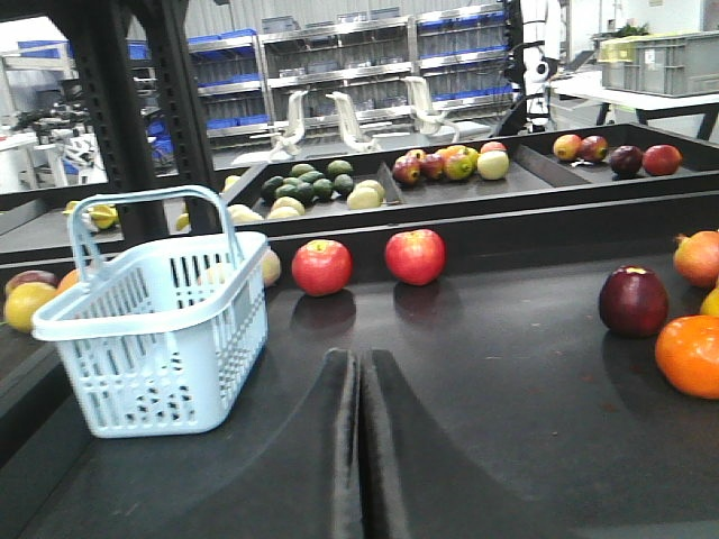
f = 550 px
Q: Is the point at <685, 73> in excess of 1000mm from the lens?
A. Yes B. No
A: A
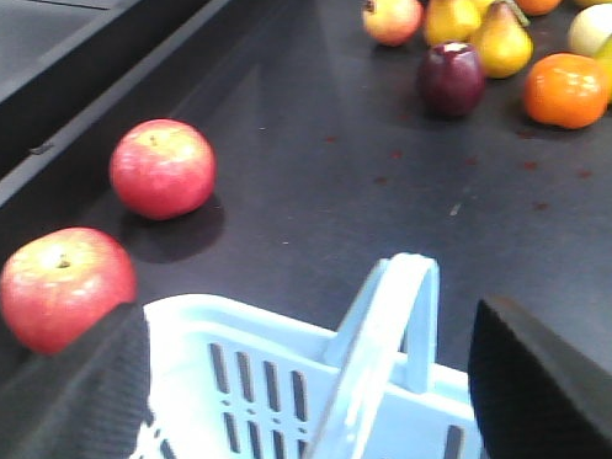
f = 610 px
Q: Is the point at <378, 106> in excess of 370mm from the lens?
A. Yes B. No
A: A
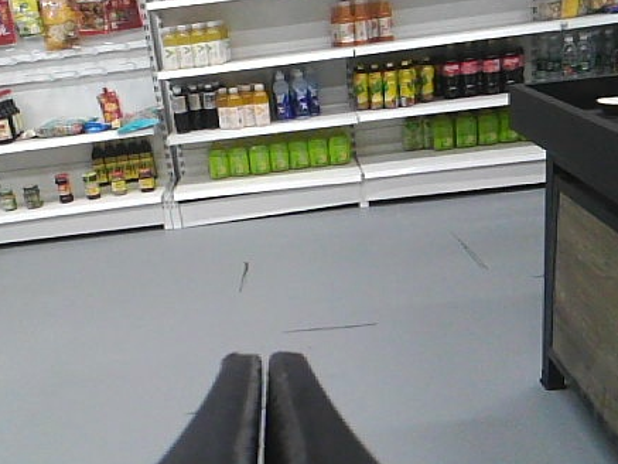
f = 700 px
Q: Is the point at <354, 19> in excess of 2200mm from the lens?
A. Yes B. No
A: A
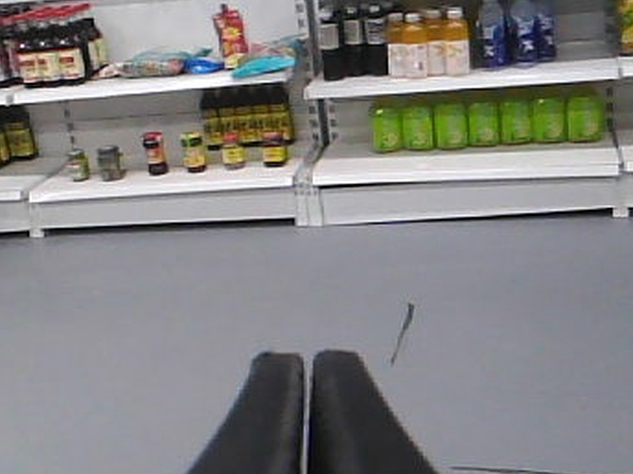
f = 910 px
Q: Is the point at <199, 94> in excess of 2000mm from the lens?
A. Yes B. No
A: A
